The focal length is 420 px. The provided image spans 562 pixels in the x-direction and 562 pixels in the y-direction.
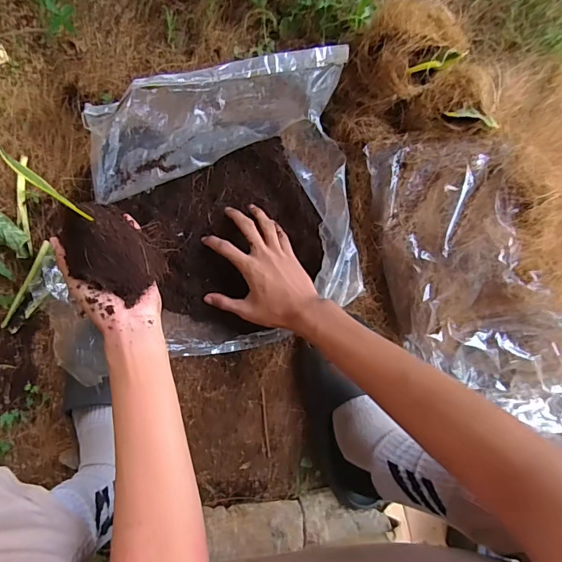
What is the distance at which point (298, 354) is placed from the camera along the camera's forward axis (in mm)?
618

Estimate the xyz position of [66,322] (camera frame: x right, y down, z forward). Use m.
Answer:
(-0.279, 0.054, 0.496)

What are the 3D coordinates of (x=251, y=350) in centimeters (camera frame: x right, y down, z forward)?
(-4.7, 10.3, 59.7)

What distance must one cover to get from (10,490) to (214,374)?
0.996 ft

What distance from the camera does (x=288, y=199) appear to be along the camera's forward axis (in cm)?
60.7

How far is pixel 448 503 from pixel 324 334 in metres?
0.222

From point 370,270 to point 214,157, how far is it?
0.276 meters

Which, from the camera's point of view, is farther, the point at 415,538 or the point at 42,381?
the point at 415,538

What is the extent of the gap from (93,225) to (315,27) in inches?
17.84

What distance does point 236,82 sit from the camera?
0.533 metres

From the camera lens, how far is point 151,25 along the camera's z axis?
1.902ft

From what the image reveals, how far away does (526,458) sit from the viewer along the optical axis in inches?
12.63

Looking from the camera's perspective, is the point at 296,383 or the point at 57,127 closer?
the point at 57,127

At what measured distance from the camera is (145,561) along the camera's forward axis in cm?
28.6

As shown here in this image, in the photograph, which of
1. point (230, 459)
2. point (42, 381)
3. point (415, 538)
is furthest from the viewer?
point (415, 538)

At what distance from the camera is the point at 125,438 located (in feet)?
1.121

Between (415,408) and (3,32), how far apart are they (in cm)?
67.3

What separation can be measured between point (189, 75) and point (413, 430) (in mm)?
478

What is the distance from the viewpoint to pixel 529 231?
0.557 metres

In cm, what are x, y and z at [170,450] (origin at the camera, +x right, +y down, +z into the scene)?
(-9.8, 14.9, 34.4)

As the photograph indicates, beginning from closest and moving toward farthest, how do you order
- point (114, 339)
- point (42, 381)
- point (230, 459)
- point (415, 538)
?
point (114, 339), point (42, 381), point (230, 459), point (415, 538)

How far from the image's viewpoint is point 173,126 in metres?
0.573
